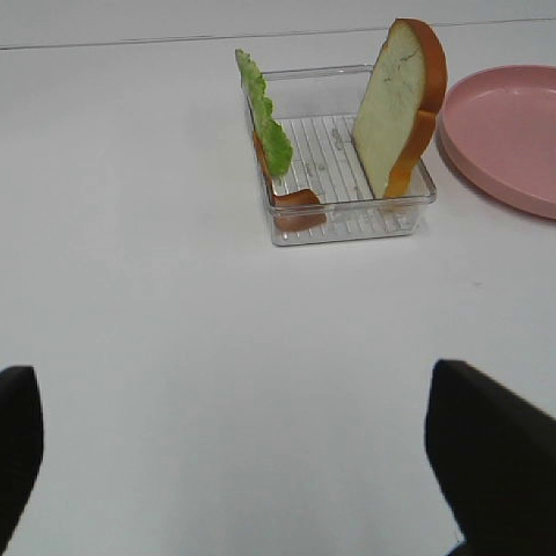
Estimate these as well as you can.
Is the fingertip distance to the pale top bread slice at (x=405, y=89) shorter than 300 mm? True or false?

false

